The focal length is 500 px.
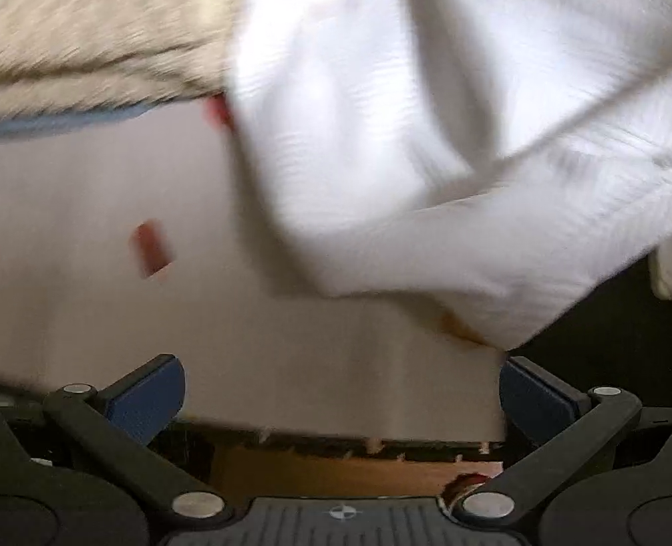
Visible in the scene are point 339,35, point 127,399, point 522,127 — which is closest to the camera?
point 127,399

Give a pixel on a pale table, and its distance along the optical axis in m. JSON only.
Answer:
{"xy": [106, 321], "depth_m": 0.261}

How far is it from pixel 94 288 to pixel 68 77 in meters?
0.14

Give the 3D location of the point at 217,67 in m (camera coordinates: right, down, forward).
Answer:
(-0.074, -0.125, 0.283)

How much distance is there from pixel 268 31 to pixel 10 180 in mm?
210

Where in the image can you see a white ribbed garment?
(447, 67)

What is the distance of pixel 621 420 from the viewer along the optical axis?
0.08 m

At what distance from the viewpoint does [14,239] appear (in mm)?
282

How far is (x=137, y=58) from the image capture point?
10.56 inches

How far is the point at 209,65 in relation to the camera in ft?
0.92

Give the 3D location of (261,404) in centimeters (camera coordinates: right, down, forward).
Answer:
(-3.8, 6.8, 24.8)

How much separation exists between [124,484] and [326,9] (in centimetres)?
30.3

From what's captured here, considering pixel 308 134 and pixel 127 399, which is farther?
pixel 308 134

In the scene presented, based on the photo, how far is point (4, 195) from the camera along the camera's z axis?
29.3 cm

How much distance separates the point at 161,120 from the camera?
0.971 feet

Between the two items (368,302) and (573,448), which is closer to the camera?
(573,448)

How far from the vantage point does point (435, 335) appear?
0.26m

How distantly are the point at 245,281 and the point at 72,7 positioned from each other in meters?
0.22

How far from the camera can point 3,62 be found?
0.26 meters
